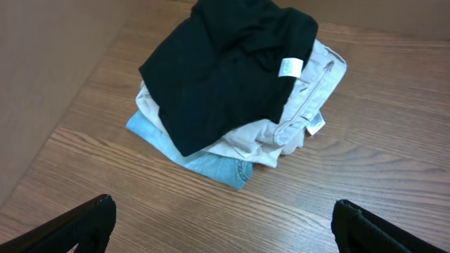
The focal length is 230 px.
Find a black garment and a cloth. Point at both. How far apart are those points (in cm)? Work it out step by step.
Black garment: at (218, 88), depth ≈ 30.9 cm
Cloth: at (230, 171), depth ≈ 32.6 cm
Offset across the image ≈ 11.5 cm
Depth offset = 32.6 - 30.9 = 1.7 cm
Straight-line distance = sqrt(offset across the image^2 + depth offset^2) = sqrt(11.5^2 + 1.7^2) = 11.6 cm
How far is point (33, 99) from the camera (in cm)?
40.1
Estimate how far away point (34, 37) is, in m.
0.376
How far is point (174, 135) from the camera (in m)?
0.308
